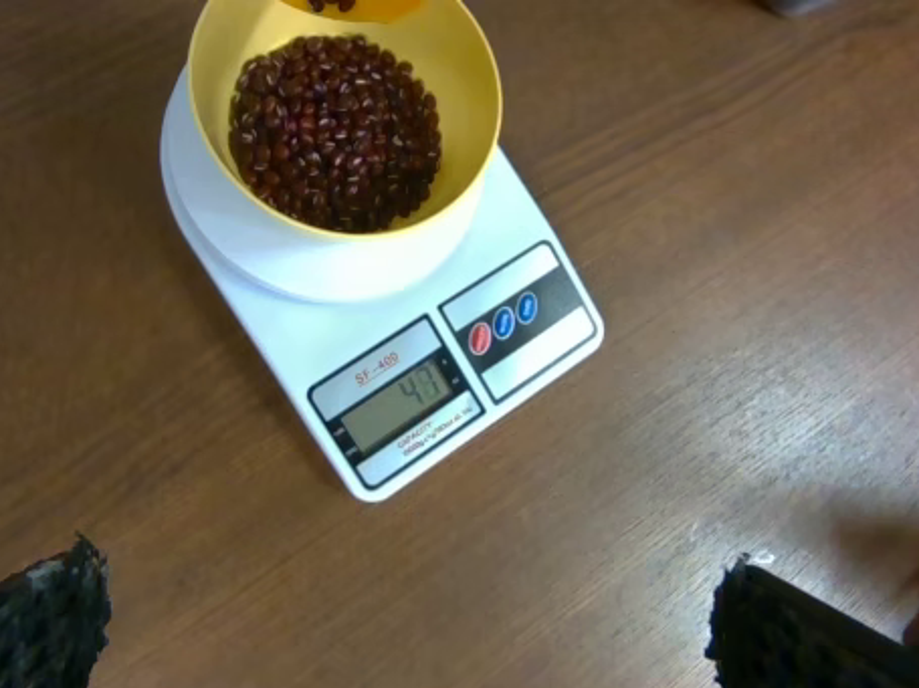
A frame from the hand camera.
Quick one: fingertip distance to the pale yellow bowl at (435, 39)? 25.4 centimetres
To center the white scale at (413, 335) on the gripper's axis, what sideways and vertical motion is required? 0.4 centimetres left and 5.1 centimetres down
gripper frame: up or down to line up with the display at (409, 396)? down
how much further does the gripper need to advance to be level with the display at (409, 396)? 19.9 centimetres
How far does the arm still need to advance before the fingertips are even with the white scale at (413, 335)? 21.1 centimetres
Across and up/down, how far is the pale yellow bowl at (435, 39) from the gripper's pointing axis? 0.6 centimetres right and 7.4 centimetres up
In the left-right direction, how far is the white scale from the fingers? 0.4 centimetres left
